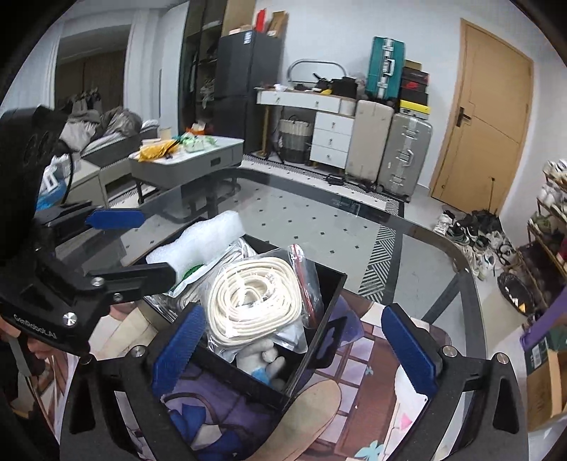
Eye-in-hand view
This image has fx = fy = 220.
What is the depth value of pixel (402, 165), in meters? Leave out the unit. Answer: 1.527
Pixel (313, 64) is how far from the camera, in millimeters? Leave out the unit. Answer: 1654
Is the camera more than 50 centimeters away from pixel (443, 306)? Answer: No
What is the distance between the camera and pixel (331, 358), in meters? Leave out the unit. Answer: 0.140
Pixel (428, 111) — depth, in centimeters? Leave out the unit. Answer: 126.7
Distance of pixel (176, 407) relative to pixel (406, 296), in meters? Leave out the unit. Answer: 0.315
